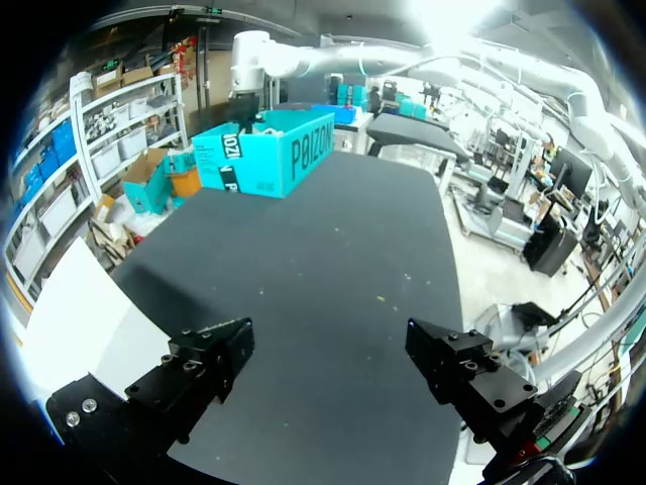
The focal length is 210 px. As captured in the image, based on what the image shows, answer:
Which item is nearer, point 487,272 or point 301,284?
point 301,284

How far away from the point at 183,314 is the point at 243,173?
349 mm

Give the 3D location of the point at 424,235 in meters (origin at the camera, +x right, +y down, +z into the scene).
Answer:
(0.197, -0.031, 0.428)

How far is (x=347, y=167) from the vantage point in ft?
2.136

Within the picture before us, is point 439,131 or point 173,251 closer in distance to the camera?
point 173,251

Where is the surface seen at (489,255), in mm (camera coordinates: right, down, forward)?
(1377, 41, 1513)

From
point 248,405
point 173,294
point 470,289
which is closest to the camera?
point 248,405

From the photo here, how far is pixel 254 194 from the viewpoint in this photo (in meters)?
0.497

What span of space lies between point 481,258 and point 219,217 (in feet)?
6.048

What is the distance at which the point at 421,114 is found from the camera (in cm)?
217.4

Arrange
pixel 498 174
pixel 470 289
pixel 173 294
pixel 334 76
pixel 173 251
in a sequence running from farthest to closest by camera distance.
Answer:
pixel 498 174
pixel 334 76
pixel 470 289
pixel 173 251
pixel 173 294

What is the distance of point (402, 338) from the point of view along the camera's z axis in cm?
26.4

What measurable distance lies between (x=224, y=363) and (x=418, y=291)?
0.312 meters

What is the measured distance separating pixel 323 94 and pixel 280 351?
1817 mm

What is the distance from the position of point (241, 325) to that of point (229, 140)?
467 millimetres

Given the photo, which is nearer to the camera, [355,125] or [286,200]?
[286,200]

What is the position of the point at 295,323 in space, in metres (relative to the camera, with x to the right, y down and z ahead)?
(-0.050, 0.099, 0.274)

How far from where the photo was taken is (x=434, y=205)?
1.731 ft

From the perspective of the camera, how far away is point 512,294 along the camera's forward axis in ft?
3.997

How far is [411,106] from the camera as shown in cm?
218.6

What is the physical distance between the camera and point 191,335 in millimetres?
72

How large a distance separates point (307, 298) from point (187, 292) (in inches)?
7.99

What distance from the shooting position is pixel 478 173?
2508 millimetres
